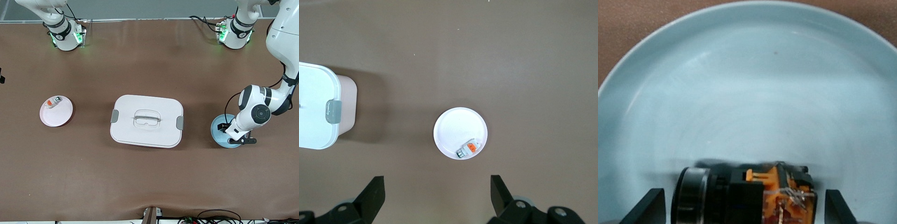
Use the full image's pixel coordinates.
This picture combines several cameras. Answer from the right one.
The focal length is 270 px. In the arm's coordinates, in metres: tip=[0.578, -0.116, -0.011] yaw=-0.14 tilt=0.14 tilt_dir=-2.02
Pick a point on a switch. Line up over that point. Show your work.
Switch: at (746, 210)
Going straight down, the gripper lands at: (744, 204)
Offset right in the picture ≈ 0.005 m
Offset up in the picture ≈ 0.018 m, after correcting for the viewing angle (in raw pixels, the point is below the landing spot)
Picture right, in the arm's axes = (cos(yaw), sin(yaw)) = (cos(-0.14), sin(-0.14)) = (0.990, -0.140)
Picture up, in the arm's axes = (-sin(yaw), cos(yaw)) = (0.140, 0.990)
Move = offset right × picture right + offset up × picture up = 0.005 × (0.990, -0.140) + 0.018 × (0.140, 0.990) = (0.007, 0.017) m
New position = tip + move = (0.578, -0.116) + (0.007, 0.017) = (0.585, -0.099) m
Distance to move = √(0.007² + 0.017²) = 0.018 m
Lined up before moving (within 0.02 m)? 0.018 < 0.02, so yes
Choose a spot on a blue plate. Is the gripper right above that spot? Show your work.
Blue plate: at (767, 70)
Going straight down, the gripper lands at: (744, 204)
Offset right in the picture ≈ 0.016 m
Offset up in the picture ≈ 0.082 m
Picture right, in the arm's axes = (cos(yaw), sin(yaw)) = (cos(-0.14), sin(-0.14)) = (0.990, -0.140)
Picture up, in the arm's axes = (-sin(yaw), cos(yaw)) = (0.140, 0.990)
Move = offset right × picture right + offset up × picture up = 0.016 × (0.990, -0.140) + 0.082 × (0.140, 0.990) = (0.027, 0.079) m
New position = tip + move = (0.578, -0.116) + (0.027, 0.079) = (0.605, -0.037) m
Distance to move = √(0.027² + 0.079²) = 0.083 m
Lined up (within 0.02 m)? 0.083 ≥ 0.02, so no
